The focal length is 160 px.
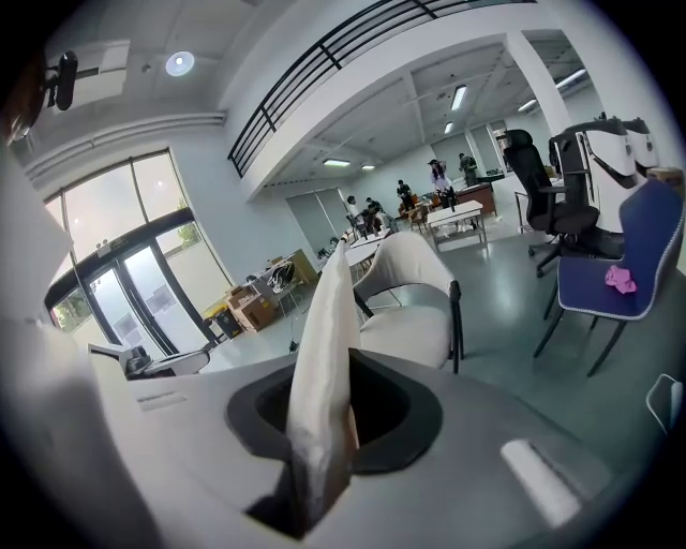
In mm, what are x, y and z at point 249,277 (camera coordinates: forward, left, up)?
(2799, 1689, -110)

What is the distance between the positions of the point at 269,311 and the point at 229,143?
4.178 m

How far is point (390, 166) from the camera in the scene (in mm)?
5565

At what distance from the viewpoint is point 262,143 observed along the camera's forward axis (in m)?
2.560

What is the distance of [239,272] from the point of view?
3142mm

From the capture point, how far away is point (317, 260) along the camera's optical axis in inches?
192.35

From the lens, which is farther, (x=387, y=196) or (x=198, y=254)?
(x=387, y=196)

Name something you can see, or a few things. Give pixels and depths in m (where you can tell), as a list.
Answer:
- cushion (328, 343)
- armchair (413, 307): 0.768 m

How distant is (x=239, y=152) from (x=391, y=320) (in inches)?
175.80

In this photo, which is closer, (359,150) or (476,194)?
(476,194)

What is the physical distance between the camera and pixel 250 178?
114.29 inches

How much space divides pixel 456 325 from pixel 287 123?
3.141m

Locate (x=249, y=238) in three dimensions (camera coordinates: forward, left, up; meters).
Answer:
(3.378, 2.059, 0.744)

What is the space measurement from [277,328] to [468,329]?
7.593 feet

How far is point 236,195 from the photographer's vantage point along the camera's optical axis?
320.3 cm

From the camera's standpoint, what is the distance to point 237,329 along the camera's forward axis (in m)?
2.786

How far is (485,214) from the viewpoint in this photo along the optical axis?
271.9 centimetres

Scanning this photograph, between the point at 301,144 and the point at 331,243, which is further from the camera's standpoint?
the point at 331,243
